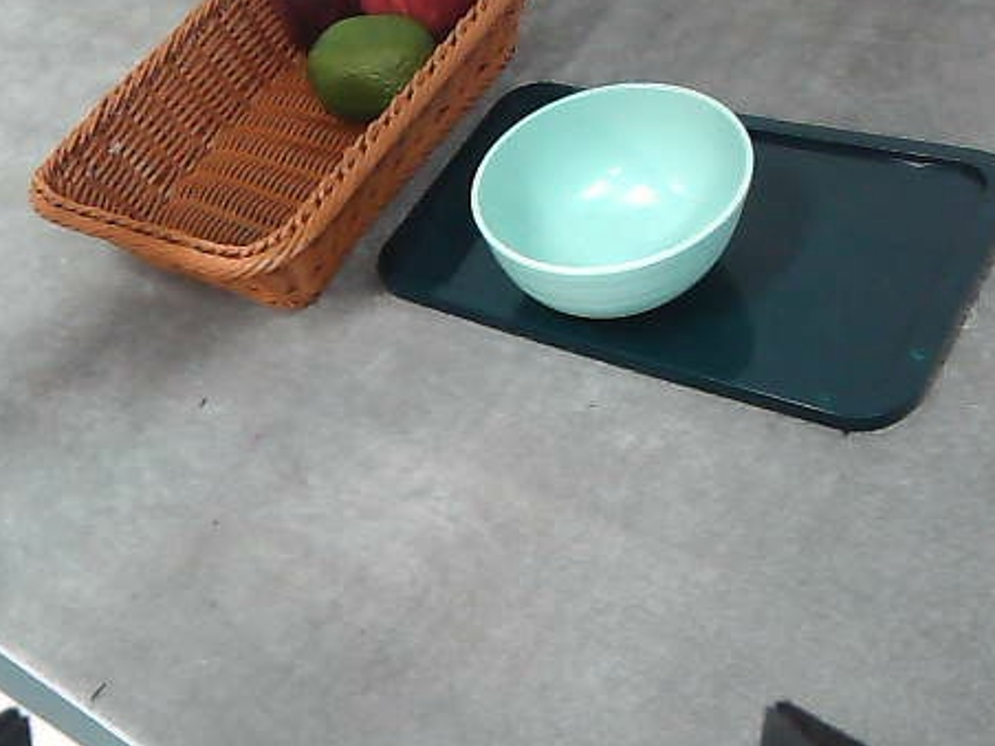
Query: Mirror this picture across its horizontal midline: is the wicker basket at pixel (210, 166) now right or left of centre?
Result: left
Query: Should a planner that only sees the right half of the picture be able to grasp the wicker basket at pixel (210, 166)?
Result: no
